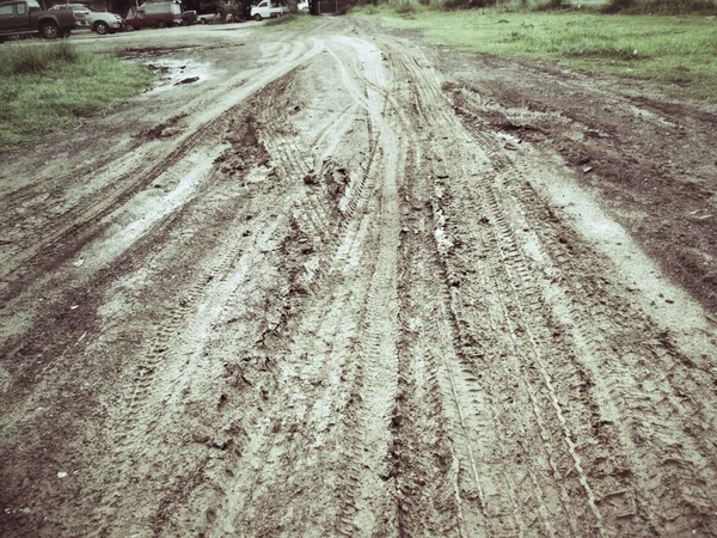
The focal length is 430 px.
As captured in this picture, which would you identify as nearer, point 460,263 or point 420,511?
point 420,511

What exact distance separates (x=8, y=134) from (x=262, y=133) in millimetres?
3857

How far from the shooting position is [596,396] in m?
2.52

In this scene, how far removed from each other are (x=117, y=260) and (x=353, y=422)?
8.91ft

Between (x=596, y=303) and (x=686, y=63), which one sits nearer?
(x=596, y=303)

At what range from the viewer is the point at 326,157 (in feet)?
18.0

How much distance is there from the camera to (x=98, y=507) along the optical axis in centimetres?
212

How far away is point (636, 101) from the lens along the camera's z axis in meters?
6.65

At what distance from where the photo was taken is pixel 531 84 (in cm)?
772

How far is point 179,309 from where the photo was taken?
3.32 m

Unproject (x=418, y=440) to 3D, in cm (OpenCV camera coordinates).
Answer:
(33, 95, 239)

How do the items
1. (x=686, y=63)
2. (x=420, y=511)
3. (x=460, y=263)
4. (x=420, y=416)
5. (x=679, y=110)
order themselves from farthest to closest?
(x=686, y=63) > (x=679, y=110) > (x=460, y=263) > (x=420, y=416) > (x=420, y=511)

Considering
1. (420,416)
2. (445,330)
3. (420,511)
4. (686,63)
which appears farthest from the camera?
(686,63)

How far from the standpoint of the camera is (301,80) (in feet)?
29.1

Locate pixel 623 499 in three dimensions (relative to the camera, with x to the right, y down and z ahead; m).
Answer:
(1.25, 1.09, 2.05)

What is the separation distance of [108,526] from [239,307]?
5.21ft

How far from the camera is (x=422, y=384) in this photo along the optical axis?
106 inches

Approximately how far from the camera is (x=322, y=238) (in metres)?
4.03

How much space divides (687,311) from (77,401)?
407 cm

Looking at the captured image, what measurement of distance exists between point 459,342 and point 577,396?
767 mm

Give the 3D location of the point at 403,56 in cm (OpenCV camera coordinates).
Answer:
(109, -515, 1051)

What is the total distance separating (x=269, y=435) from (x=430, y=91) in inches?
273
